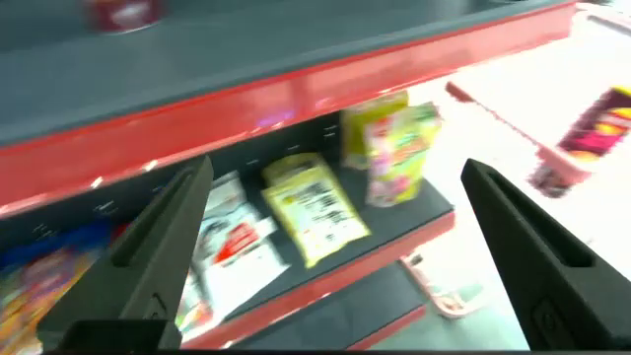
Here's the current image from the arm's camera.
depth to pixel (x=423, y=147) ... 61cm
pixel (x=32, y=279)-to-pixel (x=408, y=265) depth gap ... 47cm
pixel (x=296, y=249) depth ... 60cm
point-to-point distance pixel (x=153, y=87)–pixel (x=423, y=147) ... 50cm
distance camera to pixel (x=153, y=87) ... 24cm
